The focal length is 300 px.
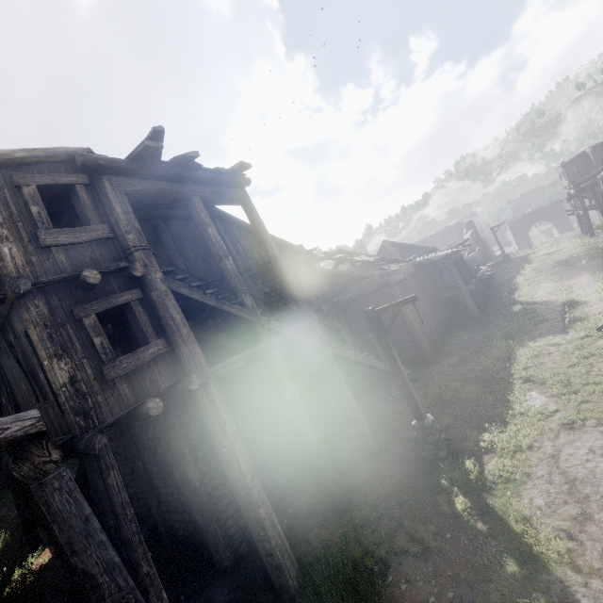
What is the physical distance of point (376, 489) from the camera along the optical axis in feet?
28.3

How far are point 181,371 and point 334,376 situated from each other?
210 inches

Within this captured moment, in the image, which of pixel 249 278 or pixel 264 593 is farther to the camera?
pixel 249 278

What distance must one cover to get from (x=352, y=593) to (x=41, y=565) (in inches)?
391

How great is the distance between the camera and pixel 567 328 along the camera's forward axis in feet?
43.0

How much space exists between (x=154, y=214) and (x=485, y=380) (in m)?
13.9

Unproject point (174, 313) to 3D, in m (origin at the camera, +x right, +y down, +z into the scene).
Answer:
(-2.88, 0.27, 6.85)

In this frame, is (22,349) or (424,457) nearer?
(22,349)

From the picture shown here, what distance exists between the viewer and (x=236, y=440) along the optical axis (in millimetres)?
6691

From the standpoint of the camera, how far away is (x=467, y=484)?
7172 millimetres

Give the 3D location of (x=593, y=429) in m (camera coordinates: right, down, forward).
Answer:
(7.00, 3.07, 7.24)

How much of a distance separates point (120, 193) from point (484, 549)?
34.6 feet

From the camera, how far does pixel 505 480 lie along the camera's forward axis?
274 inches

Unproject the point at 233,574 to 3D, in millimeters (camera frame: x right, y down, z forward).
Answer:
(-1692, 6757, 7469)

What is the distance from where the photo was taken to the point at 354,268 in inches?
739

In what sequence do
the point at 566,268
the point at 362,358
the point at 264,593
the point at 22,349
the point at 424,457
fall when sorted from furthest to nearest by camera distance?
the point at 566,268
the point at 362,358
the point at 424,457
the point at 264,593
the point at 22,349

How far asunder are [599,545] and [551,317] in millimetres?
12971

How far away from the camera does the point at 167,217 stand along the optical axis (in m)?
10.3

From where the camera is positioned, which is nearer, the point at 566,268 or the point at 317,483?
the point at 317,483

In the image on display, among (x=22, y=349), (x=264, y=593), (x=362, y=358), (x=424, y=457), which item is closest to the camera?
(x=22, y=349)

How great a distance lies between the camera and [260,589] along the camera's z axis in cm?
654

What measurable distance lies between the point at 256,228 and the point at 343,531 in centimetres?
917

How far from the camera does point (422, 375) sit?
1479 centimetres
